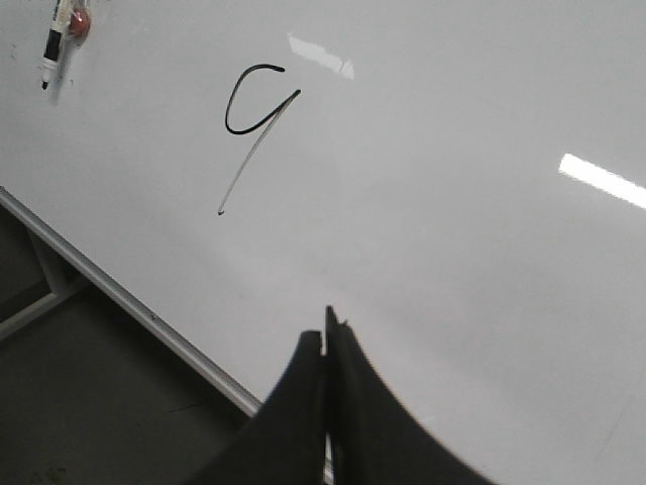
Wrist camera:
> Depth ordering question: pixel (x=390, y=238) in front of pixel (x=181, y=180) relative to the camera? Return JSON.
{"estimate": true}
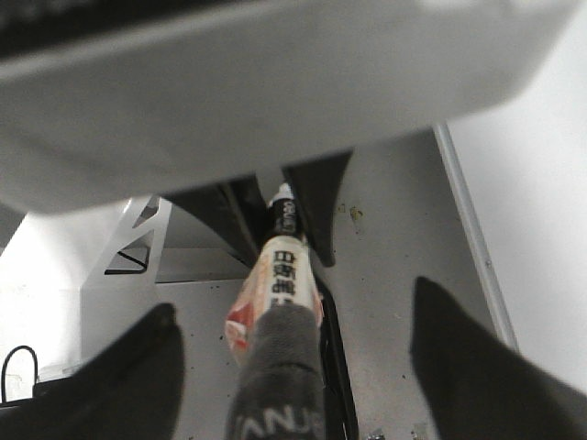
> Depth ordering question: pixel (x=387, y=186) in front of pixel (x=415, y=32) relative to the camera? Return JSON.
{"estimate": false}
